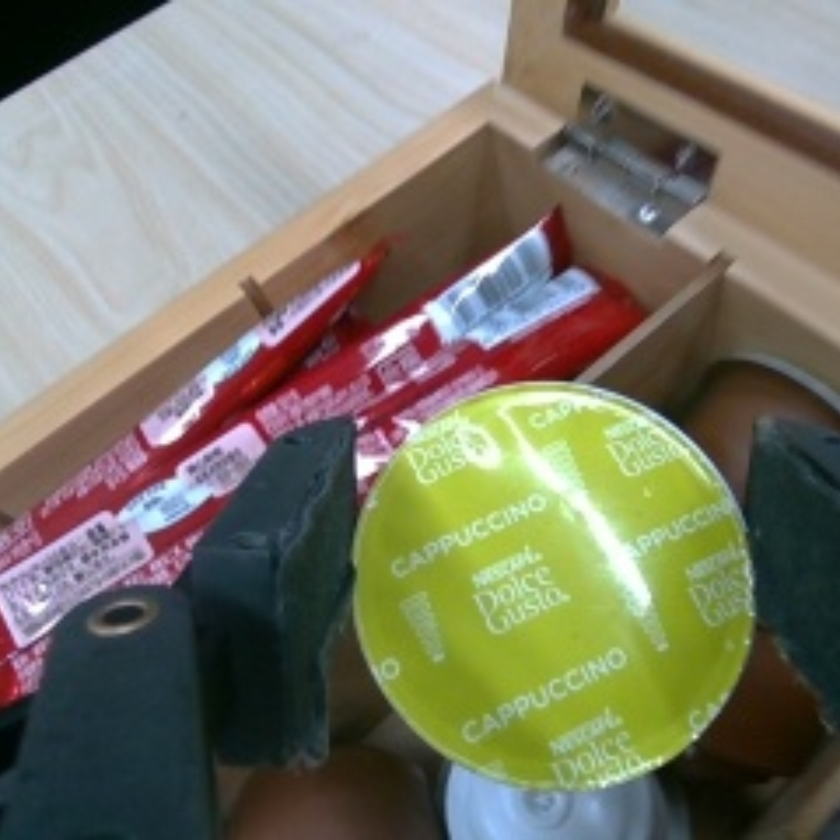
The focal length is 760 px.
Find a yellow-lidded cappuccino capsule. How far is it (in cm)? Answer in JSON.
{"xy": [554, 586], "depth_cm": 8.5}
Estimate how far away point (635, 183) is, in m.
0.163
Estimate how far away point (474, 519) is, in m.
0.087
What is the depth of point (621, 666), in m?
0.083
